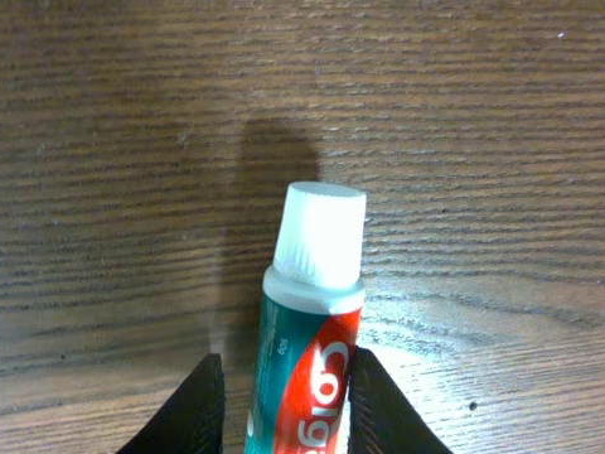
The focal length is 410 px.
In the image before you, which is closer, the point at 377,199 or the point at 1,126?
the point at 1,126

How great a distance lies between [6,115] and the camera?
3.04 inches

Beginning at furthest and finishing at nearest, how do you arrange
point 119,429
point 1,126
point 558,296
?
point 558,296
point 119,429
point 1,126

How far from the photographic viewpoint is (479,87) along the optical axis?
10.2cm

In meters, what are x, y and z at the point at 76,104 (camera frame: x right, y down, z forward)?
(-0.047, -0.025, 0.080)

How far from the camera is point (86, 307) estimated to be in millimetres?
90

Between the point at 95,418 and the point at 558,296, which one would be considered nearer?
the point at 95,418

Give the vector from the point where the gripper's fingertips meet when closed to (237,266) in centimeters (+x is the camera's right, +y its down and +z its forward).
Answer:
(-0.8, -2.5, 0.2)

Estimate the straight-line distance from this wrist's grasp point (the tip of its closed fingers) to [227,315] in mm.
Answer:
17

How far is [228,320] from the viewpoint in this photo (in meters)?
0.100

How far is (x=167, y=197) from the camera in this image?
89mm

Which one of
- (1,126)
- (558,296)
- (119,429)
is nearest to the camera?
(1,126)

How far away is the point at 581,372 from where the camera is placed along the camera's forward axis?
134 millimetres

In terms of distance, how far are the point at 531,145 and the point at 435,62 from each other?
0.035 meters

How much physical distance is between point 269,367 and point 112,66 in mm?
70

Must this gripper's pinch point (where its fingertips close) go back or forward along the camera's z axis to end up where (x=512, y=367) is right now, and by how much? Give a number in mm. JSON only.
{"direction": "forward", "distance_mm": 32}

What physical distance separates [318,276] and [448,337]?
57 mm

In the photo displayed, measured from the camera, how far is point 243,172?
0.092 m

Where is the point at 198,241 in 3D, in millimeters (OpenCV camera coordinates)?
(-24, 3, 93)

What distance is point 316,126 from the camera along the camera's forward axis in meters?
0.094

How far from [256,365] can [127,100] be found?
63 millimetres

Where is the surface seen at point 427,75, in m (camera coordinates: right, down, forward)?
(0.029, -0.036, 0.098)

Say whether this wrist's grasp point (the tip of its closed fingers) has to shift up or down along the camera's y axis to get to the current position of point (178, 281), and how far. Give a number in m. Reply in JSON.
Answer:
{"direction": "up", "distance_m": 0.022}

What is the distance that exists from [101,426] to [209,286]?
0.045 meters

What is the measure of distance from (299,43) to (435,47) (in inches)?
1.28

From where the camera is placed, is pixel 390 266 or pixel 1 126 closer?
pixel 1 126

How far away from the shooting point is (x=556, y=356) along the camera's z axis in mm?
130
